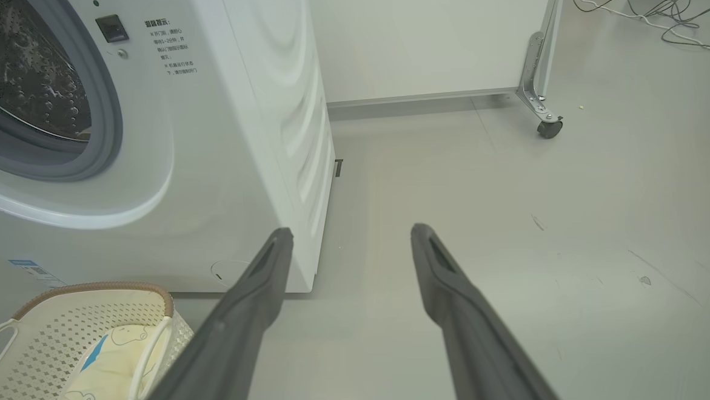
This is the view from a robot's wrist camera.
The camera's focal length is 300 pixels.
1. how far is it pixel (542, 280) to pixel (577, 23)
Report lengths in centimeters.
158.8 centimeters
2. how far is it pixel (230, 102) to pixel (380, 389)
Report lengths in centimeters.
42.6 centimeters
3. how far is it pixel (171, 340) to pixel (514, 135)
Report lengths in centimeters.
90.7 centimeters
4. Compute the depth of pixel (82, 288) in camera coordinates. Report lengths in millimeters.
461 millimeters
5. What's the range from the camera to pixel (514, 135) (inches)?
33.4 inches
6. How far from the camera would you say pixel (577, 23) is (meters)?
1.459 meters
